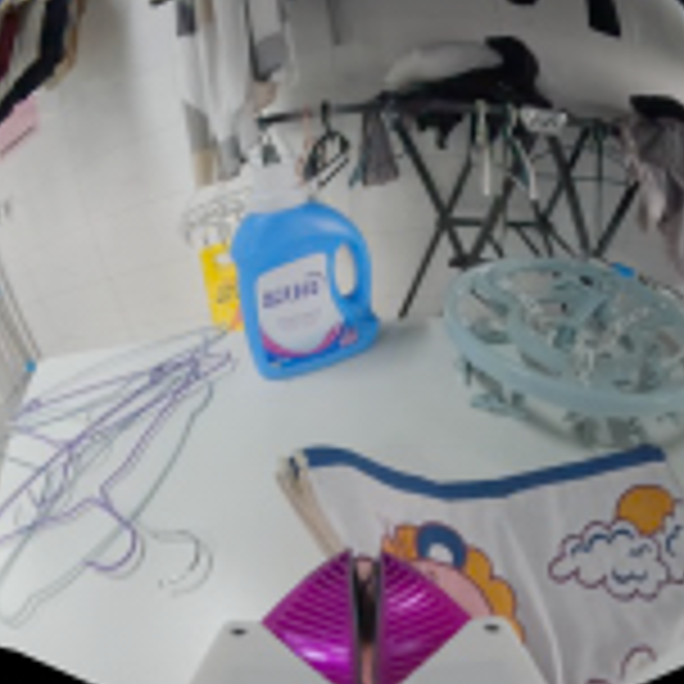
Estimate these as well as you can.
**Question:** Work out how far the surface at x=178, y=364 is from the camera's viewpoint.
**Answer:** 51.3cm

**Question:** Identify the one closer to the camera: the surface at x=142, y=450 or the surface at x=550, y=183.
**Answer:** The surface at x=142, y=450

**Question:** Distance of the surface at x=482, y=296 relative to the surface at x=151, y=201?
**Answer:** 152.9cm

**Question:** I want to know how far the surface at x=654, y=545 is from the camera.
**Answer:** 19.8cm

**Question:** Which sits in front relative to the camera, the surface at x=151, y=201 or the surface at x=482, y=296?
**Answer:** The surface at x=482, y=296

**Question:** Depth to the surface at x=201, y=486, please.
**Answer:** 33.0cm

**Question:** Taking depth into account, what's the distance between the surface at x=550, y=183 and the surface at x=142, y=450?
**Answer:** 158.8cm

